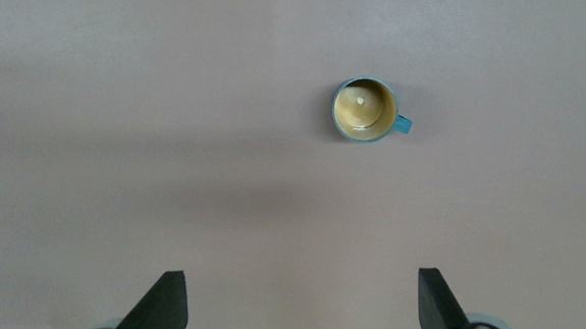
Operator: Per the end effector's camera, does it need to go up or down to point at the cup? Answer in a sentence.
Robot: To aim directly at the cup, the end effector must shift, in its own camera frame, up.
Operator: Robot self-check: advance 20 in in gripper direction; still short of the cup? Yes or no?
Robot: No.
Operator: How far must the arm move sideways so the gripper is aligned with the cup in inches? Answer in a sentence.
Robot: I need to move sideways to line up with the cup, and the move is 2.7 in right.
